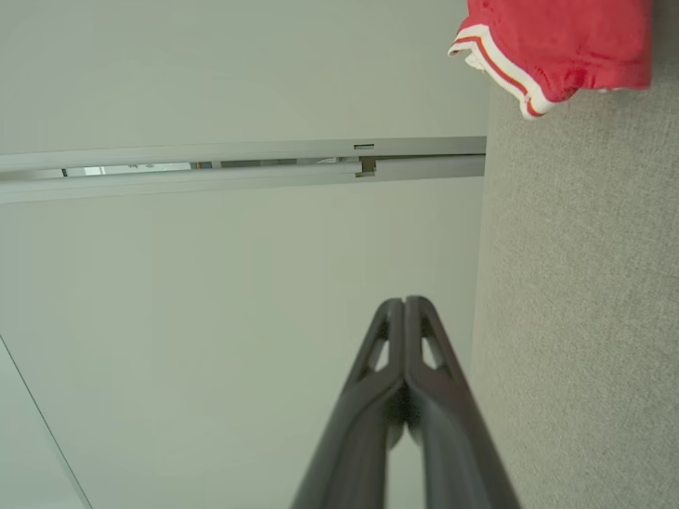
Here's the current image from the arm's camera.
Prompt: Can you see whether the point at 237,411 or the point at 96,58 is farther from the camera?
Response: point at 237,411

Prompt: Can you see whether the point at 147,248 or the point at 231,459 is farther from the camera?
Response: point at 231,459

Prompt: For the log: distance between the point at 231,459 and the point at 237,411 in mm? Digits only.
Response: 153

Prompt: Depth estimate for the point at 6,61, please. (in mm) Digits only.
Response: 752

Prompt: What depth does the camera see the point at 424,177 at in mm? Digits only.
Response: 815

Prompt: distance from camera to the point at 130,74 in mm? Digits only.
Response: 765

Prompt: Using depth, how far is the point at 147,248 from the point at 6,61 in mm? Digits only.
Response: 348

